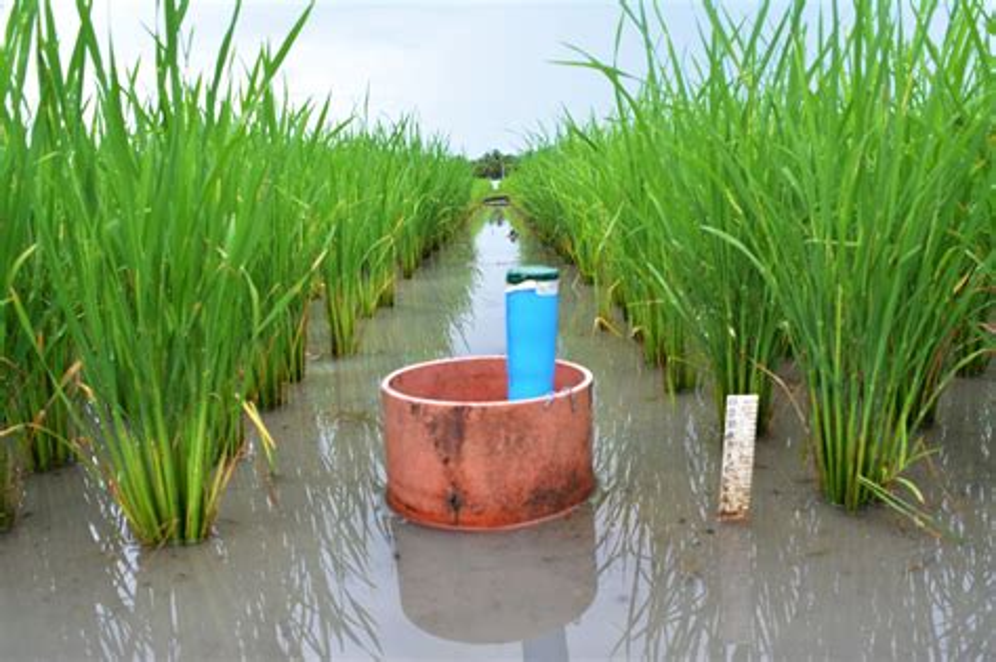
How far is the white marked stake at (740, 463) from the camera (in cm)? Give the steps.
Opposite edges: (742, 394), (733, 517)
True size ~ 18.0 cm
Apparent size = sqrt((742 - 733)**2 + (517 - 394)**2) = 123 px
Focal length ~ 880 px
Depth = focal length * true size / apparent size = 880 * 18.0 / 123 = 128.8 cm
